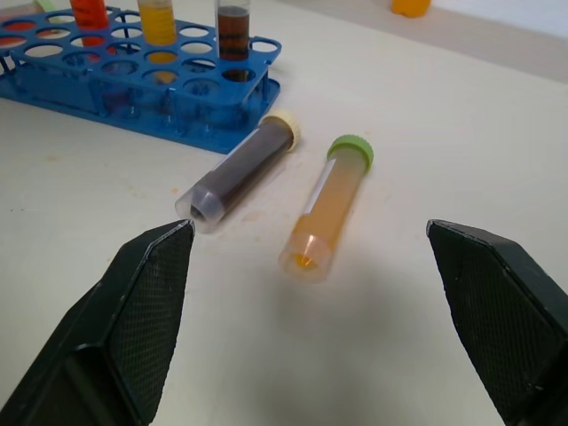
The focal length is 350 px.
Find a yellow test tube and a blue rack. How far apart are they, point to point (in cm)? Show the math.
Yellow test tube: pixel (306, 256), depth ≈ 20.4 cm
Blue rack: pixel (204, 101), depth ≈ 25.7 cm
Difference in the image plane ≈ 12.8 cm
Depth difference = 25.7 - 20.4 = 5.3 cm
Straight-line distance = √(difference in the image plane² + depth difference²) = √(12.8² + 5.3²) = 13.9 cm
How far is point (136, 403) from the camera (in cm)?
6.3
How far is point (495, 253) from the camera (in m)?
0.072
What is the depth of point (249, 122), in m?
0.313
